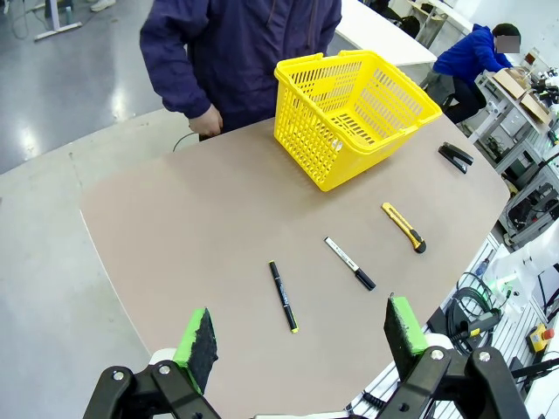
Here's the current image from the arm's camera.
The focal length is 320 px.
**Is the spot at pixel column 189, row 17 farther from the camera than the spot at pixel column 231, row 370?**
Yes

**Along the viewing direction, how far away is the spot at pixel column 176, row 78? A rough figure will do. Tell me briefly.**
Around 60 cm.

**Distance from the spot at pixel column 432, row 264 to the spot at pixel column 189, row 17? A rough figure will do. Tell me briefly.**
Close to 76 cm.

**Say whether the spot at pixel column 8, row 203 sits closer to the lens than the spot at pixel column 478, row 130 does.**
Yes

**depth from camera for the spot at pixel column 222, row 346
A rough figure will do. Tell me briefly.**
About 47 cm.

